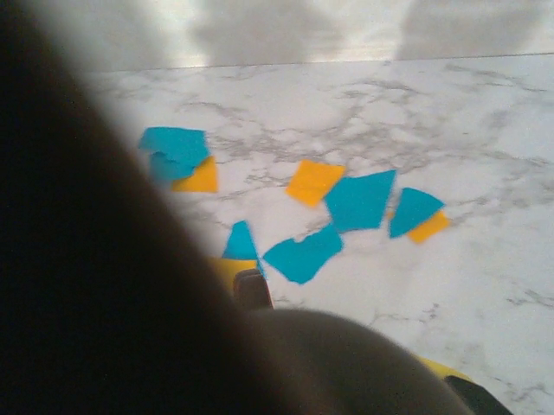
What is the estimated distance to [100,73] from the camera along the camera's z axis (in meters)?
0.484

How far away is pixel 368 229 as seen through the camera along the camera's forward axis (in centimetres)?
34.1

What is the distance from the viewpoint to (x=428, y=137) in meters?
0.400

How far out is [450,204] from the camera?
35.2 centimetres

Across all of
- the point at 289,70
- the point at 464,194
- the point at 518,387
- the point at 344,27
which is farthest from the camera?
the point at 289,70

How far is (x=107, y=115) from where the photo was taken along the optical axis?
43.9 cm

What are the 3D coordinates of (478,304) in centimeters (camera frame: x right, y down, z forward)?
(17.9, 8.4, 30.0)

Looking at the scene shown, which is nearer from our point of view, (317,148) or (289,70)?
(317,148)

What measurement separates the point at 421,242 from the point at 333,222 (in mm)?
87

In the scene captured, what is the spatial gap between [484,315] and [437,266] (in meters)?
0.054

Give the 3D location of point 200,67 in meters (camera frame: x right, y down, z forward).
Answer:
(-0.108, -0.202, 0.480)

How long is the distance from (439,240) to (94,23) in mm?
476

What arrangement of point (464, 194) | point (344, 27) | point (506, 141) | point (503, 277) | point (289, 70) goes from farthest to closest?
point (289, 70)
point (344, 27)
point (506, 141)
point (464, 194)
point (503, 277)

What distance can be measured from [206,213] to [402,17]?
0.341 metres

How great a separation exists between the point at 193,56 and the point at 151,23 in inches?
2.54

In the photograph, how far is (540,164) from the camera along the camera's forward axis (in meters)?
0.374

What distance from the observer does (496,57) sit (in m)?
0.468

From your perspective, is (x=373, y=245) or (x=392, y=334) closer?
(x=392, y=334)

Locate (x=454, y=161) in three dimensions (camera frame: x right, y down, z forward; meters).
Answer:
(0.199, -0.055, 0.381)

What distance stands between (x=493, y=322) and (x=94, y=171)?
434 millimetres

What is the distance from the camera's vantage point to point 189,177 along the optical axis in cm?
38.2

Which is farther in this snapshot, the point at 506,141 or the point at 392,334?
the point at 506,141

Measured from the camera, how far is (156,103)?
44.7 centimetres
